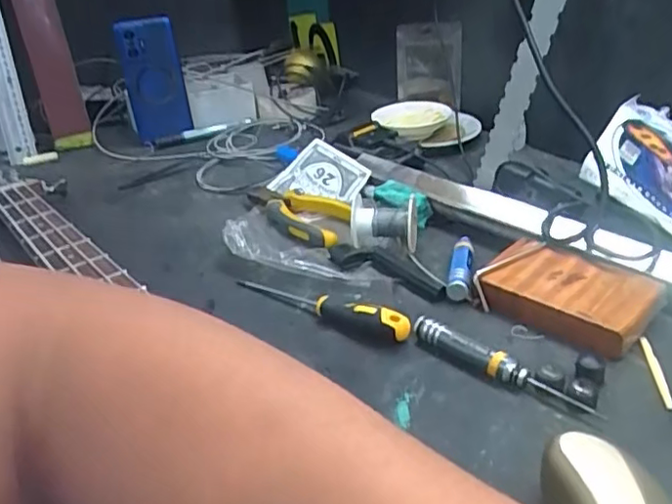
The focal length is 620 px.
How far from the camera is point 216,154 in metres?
0.829

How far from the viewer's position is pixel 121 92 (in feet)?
3.054

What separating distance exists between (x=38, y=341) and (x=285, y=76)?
2.622 ft

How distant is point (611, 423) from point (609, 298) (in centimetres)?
10.4

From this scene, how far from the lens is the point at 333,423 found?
21.8cm

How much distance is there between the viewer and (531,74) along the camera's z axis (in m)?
0.595

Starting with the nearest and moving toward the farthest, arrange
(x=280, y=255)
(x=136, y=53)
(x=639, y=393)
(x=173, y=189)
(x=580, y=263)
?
(x=639, y=393) → (x=580, y=263) → (x=280, y=255) → (x=173, y=189) → (x=136, y=53)

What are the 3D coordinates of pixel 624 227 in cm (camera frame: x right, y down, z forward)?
(23.2, -2.0, 48.7)

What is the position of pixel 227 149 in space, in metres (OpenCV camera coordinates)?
(-0.149, -0.140, 0.851)

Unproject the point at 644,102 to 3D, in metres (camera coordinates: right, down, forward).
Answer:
(0.299, -0.145, 0.588)

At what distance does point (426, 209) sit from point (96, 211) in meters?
0.388

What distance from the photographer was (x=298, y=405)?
22.2 cm

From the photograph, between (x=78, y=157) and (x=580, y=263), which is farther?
(x=78, y=157)

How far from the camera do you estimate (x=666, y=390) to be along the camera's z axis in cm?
38.8

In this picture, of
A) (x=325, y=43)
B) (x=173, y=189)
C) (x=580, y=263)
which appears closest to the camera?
(x=580, y=263)

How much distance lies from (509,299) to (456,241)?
0.103 m

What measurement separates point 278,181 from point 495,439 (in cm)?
42.8

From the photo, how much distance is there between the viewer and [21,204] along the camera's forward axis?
1.973ft

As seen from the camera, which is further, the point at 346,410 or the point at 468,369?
the point at 468,369

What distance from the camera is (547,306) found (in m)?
0.445

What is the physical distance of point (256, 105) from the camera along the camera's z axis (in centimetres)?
95.2

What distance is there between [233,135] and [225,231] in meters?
0.335

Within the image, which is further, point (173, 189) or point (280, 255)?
point (173, 189)
